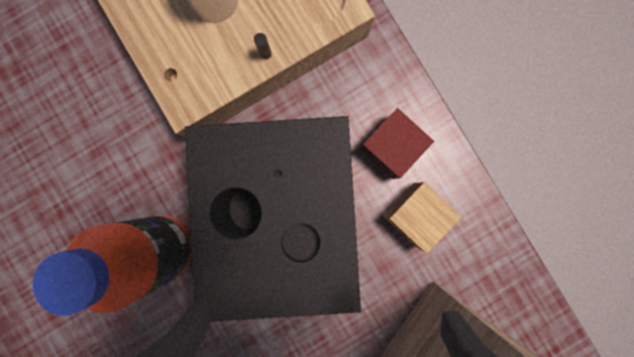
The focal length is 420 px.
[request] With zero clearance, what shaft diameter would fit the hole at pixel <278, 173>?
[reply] 0.005 meters
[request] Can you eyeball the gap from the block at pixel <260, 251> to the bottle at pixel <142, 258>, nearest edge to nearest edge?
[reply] 0.019 meters
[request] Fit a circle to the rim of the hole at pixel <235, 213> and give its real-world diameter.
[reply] 0.031 meters
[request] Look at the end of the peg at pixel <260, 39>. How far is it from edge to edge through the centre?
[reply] 0.008 meters
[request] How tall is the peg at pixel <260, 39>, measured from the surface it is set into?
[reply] 0.028 meters
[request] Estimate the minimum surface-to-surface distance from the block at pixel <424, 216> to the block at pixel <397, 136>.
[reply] 0.014 meters
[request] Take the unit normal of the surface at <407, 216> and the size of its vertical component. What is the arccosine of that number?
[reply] 0°
